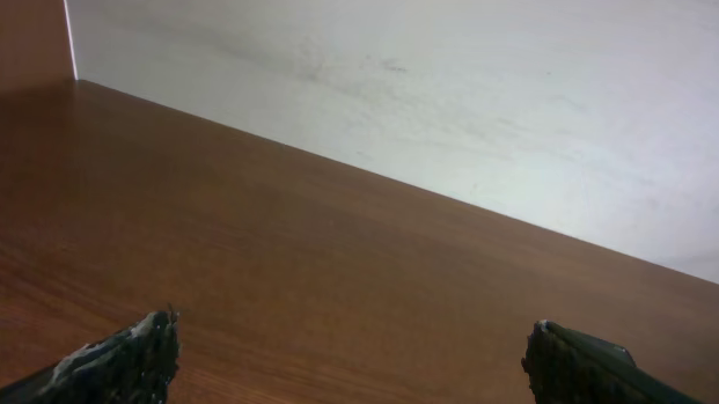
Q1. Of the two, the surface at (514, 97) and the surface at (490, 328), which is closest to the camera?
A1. That's the surface at (490, 328).

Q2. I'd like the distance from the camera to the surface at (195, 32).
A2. About 0.576 m from the camera.

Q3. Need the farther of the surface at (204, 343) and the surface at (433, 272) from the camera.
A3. That would be the surface at (433, 272).

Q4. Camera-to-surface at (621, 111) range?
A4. Its depth is about 0.534 m.

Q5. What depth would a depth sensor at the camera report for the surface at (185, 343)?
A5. 0.275 m.

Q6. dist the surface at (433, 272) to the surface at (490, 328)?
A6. Roughly 0.087 m in a straight line.

